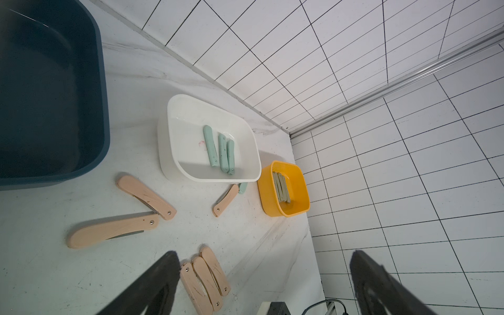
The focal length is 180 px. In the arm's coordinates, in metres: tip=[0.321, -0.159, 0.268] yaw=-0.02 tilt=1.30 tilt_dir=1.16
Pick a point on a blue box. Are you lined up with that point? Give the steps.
Blue box: at (100, 81)
Where the gripper would land if lowered vertically: (94, 280)
Error right in the picture ≈ -0.104 m (measured in the arm's xy plane; from this camera angle, the point appears right of the landing spot)
Error up in the picture ≈ 0.195 m
Picture right, in the arm's axes = (cos(yaw), sin(yaw)) = (cos(-0.02), sin(-0.02)) = (1.000, -0.020)
Picture up, in the arm's axes = (-sin(yaw), cos(yaw)) = (0.020, 1.000)
Move = error right × picture right + error up × picture up = -0.104 × (1.000, -0.020) + 0.195 × (0.020, 1.000) = (-0.100, 0.197) m
New position = tip + move = (0.321, -0.159) + (-0.100, 0.197) = (0.221, 0.038) m
Length of the move = √((-0.100)² + 0.197²) = 0.221 m
Lined up (within 0.02 m)? 0.221 ≥ 0.02, so no
